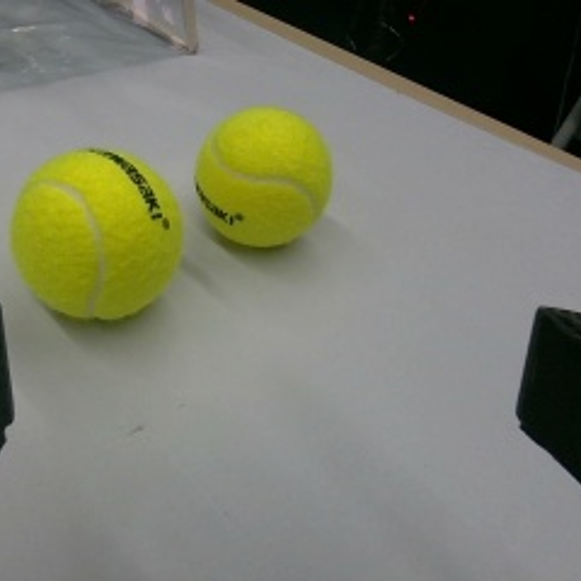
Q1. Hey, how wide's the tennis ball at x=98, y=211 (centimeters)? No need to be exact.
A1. Approx. 6 centimeters.

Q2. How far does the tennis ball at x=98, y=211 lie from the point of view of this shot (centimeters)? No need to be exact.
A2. Approx. 18 centimeters.

